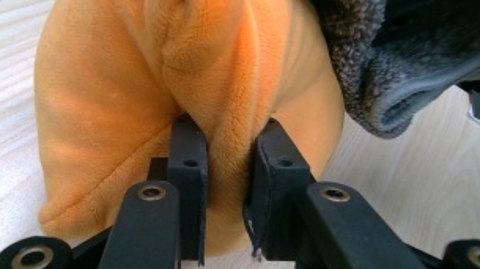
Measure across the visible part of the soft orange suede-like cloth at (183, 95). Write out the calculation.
Physical span ≈ 11.0 cm
Endpoints: (36, 95), (340, 95)
Apparent span = 340 − 36 = 304 px
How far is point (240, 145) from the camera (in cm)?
8.8
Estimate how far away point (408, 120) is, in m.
0.157
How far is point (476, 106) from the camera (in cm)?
31.9
